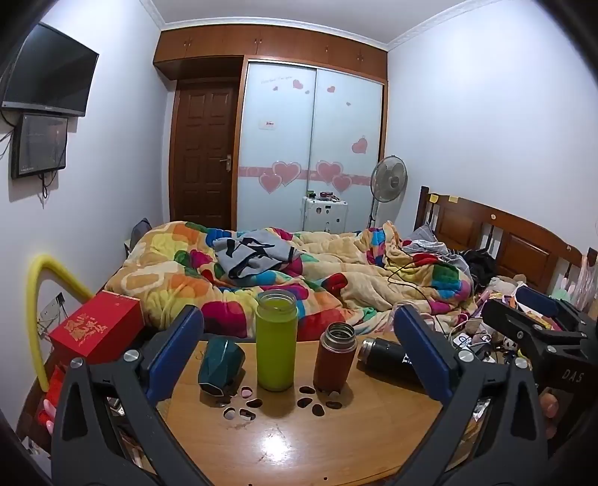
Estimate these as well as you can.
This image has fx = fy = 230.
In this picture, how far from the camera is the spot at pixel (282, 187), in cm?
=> approximately 228.0 centimetres
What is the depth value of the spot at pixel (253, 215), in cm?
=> approximately 231.8 centimetres
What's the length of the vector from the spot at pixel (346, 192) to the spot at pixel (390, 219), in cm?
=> approximately 54.8 centimetres
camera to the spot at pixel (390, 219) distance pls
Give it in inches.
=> approximately 89.0 inches
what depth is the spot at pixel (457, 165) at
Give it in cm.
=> approximately 130.6 centimetres
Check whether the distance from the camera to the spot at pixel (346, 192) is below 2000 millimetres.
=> no
